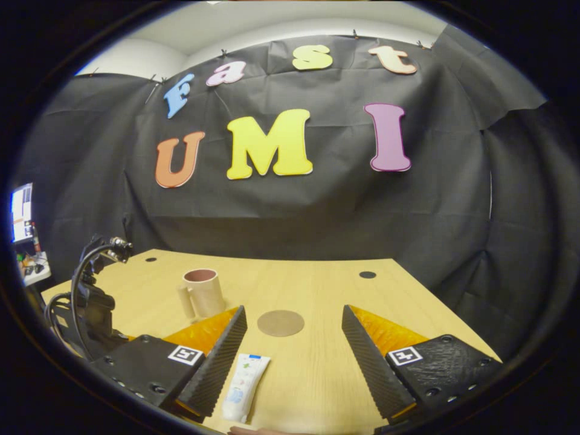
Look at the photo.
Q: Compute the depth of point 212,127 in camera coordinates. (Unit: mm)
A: 781 millimetres
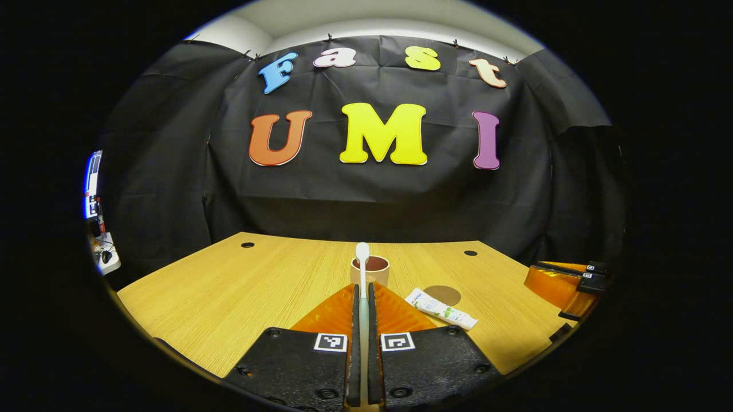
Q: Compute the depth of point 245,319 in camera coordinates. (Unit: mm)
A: 209 millimetres
